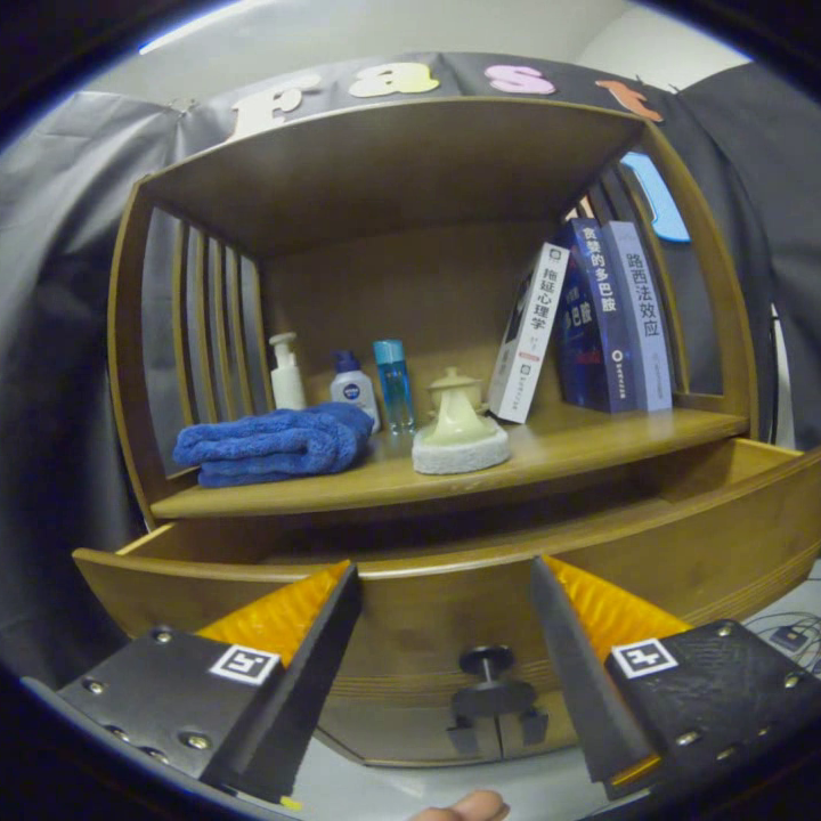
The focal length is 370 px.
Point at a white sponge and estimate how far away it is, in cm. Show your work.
Position in the image: (466, 457)
Edge pixels: (411, 459), (508, 437)
Apparent size = √((508 − 411)² + (459 − 437)²) = 99 px
True size ≈ 7.4 cm
Distance from the camera = focal length × true size / apparent size = 370 × 7.4 / 99 = 27.7 cm
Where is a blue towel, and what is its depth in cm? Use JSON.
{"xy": [279, 446], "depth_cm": 28.9}
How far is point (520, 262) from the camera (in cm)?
57.0
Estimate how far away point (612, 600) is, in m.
0.10
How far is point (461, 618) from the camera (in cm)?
15.0
